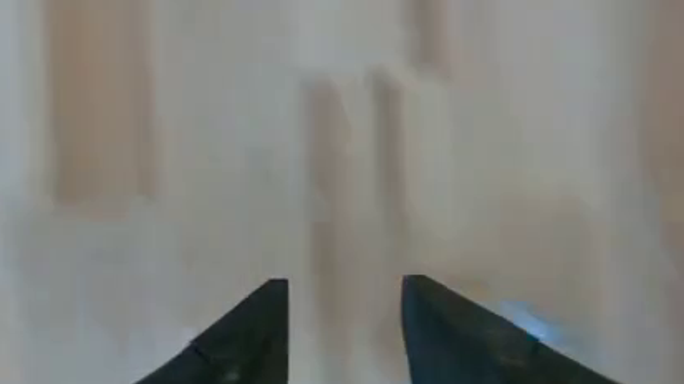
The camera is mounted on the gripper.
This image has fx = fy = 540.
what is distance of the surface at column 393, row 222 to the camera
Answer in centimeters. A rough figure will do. 16 cm
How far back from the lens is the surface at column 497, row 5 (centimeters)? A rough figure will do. 17 cm
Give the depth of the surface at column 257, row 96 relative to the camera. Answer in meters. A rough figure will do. 0.16 m
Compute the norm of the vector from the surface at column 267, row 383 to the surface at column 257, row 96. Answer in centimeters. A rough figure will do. 10 cm
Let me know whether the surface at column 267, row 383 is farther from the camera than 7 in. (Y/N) N
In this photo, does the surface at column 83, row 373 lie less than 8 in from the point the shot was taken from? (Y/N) Y
